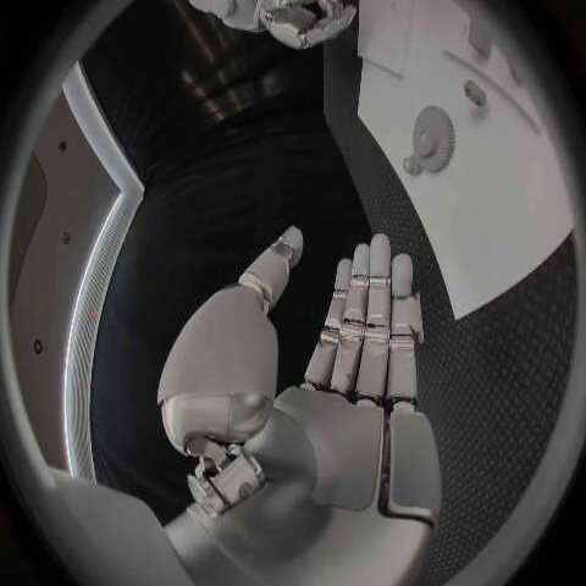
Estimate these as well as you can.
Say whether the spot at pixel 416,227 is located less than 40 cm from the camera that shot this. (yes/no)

yes

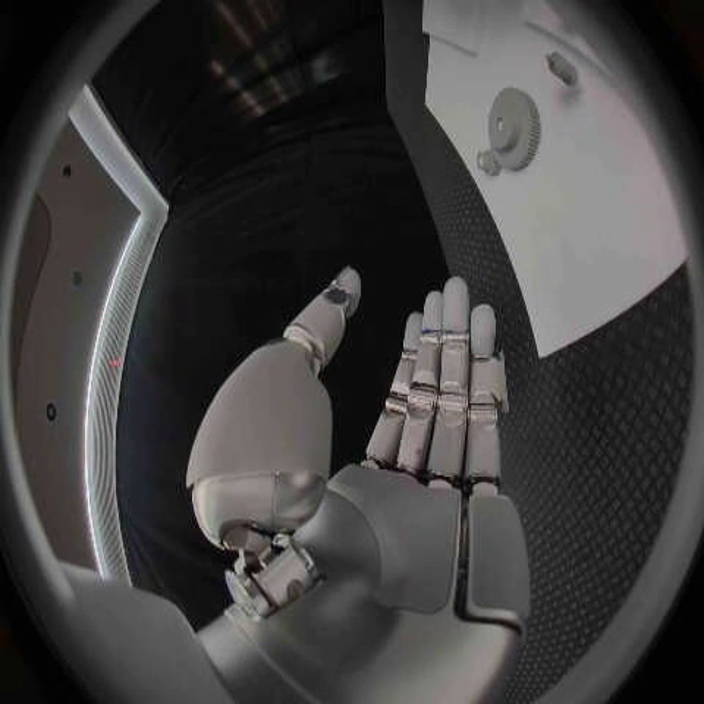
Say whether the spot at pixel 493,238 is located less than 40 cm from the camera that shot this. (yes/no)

yes

